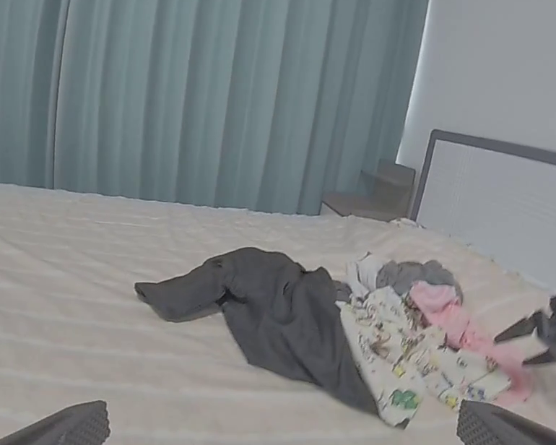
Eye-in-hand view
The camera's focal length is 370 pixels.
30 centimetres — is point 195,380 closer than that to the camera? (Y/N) N
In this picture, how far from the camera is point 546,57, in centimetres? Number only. 100.2
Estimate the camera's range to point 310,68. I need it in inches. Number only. 65.6
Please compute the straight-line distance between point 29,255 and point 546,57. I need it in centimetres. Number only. 161.0
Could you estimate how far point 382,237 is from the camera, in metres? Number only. 1.152
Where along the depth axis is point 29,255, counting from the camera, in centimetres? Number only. 77.3
